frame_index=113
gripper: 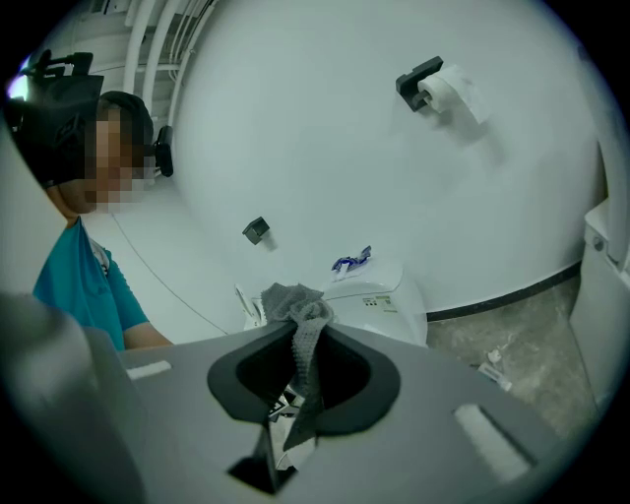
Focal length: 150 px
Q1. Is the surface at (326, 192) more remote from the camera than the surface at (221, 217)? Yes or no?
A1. No.

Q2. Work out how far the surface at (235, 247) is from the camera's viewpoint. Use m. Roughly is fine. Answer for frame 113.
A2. 1.4 m.

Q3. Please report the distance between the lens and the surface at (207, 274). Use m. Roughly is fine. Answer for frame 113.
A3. 1.6 m.

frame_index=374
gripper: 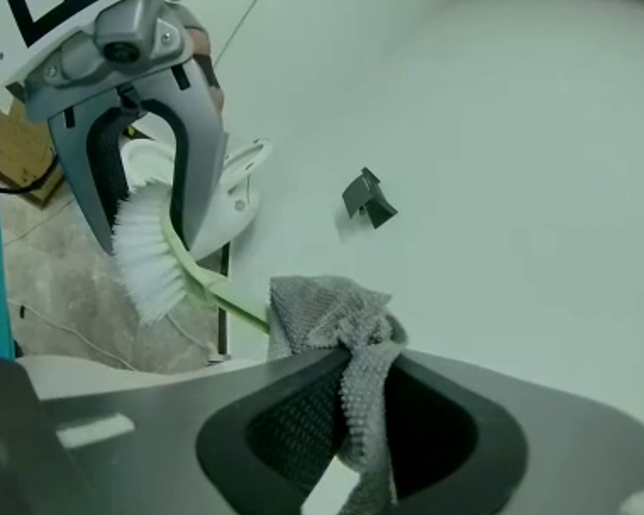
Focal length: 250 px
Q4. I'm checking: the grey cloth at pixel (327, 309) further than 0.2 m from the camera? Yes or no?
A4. No.

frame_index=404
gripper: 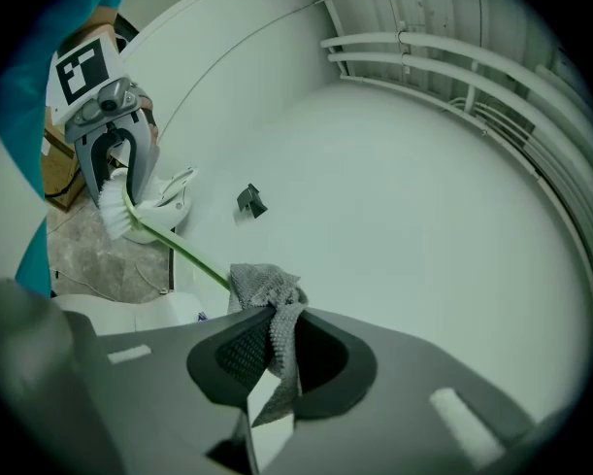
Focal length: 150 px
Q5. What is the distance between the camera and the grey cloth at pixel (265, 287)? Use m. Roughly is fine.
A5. 0.1 m.

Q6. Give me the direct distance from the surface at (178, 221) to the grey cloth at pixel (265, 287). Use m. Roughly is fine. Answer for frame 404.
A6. 1.3 m.

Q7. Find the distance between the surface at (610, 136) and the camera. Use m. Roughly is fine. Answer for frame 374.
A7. 0.4 m.

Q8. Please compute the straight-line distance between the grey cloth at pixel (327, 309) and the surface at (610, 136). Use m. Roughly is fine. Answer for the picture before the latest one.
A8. 0.8 m.

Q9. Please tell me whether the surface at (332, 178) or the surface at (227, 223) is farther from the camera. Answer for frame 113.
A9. The surface at (227, 223).

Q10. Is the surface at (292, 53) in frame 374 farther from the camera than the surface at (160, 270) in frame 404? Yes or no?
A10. Yes.

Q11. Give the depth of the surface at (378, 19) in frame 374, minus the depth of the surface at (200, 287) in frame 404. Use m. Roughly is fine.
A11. 0.3 m.

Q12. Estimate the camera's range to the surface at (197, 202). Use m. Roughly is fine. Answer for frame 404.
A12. 1.3 m.

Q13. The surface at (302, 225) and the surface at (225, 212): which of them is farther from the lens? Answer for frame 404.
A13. The surface at (225, 212).

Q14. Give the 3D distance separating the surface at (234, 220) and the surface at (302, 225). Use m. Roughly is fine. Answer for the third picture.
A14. 0.5 m.

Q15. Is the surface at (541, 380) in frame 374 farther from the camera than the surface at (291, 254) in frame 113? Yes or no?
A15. No.

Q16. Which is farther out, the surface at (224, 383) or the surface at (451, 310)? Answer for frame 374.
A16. The surface at (451, 310).

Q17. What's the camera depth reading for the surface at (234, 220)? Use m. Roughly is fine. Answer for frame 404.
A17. 0.9 m.

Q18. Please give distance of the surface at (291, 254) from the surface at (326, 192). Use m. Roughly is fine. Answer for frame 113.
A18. 0.5 m.

